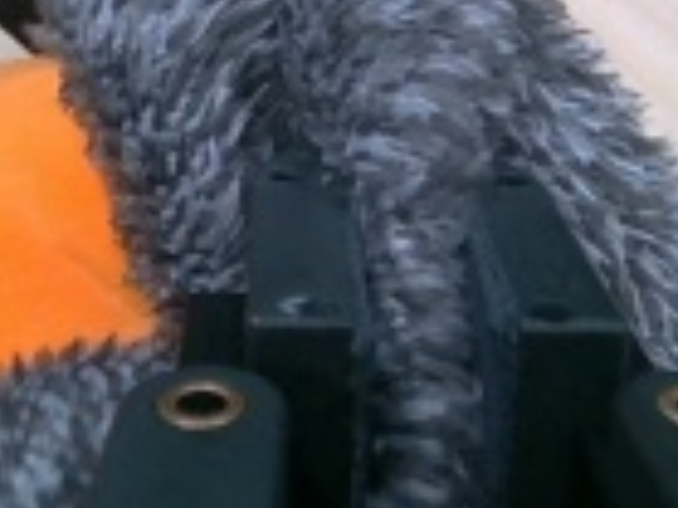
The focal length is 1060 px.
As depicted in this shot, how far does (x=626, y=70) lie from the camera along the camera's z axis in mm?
337

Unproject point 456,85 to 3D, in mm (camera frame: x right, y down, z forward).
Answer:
(11, -16, 102)

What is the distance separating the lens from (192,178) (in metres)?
0.104

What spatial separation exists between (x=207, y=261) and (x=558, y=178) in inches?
1.39

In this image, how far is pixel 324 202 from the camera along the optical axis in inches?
3.58

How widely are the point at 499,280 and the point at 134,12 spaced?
5.9cm

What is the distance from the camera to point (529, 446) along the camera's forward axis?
0.078 m

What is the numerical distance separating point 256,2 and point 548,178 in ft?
0.124

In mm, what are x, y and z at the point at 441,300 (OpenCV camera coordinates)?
(8, 4, 88)

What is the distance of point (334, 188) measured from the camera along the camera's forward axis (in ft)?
0.307

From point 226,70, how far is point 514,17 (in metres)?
0.032

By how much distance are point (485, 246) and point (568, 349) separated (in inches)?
0.55

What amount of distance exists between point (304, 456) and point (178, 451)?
0.54 inches

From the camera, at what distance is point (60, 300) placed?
4.81 inches

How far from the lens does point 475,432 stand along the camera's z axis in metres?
0.084

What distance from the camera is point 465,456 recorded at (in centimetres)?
8.4

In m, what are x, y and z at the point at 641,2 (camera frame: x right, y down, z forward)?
(0.103, -0.087, 0.363)

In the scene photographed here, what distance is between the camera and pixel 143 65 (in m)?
0.111
